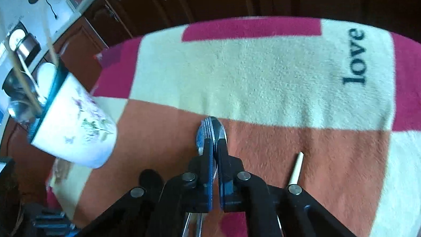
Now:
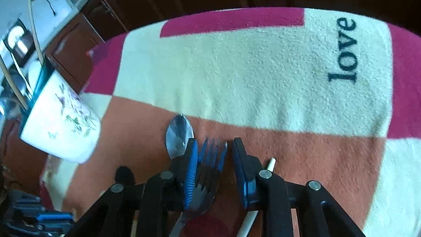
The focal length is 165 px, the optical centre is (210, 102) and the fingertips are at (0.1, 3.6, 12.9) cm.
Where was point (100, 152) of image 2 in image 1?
[118, 156]
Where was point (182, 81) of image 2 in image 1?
[208, 85]
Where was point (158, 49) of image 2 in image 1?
[179, 53]
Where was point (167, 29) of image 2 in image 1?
[189, 34]
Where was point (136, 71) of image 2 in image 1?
[155, 75]
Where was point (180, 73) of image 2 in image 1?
[205, 76]
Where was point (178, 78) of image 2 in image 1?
[203, 82]
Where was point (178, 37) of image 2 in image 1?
[202, 42]
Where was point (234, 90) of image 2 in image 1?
[261, 93]
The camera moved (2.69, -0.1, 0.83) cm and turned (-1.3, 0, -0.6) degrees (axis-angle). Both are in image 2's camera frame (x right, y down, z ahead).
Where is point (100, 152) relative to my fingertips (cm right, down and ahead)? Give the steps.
In image 1: (118, 156)
Lens distortion: too large to triangulate
Depth ≈ 18.0 cm
Right of the camera ≈ -15.1 cm
Down from the camera ≈ 6.8 cm
Offset = (right, down, depth) − fingertips = (-15.1, 6.8, 18.0) − (0.1, 3.6, 12.9) = (-15.2, 3.2, 5.1) cm
If I closed now, would that point be between the fingertips? no
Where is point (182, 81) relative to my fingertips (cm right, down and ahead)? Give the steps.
In image 1: (208, 85)
Lens distortion: small
With the camera's turn undone = (208, 85) rotated by (1.3, 0, 0.6) degrees = (208, 81)
Shift in x = 208 − 182 = 26 px
Pixels from centre = 208 − 210 = -2 px
Depth = (focal length × move right − pixels from centre × move ahead) ÷ shift = (165 × 2.69 − (-2) × 0.83) ÷ 26 = (443.85 − (-1.66)) ÷ 26 = 445.51 ÷ 26 = 17.1 cm
Right of the camera = (x − centre x) × depth ÷ focal length = (182 − 210) × 17.1 ÷ 165 = -2.9 cm
Down from the camera = (y − centre y) × depth ÷ focal length = (81 − 102) × 17.1 ÷ 165 = -2.2 cm
Offset = (right, down, depth) − fingertips = (-2.9, -2.2, 17.1) − (0.1, 3.6, 12.9) = (-3.0, -5.8, 4.2) cm
If I closed now, would that point be between the fingertips? no
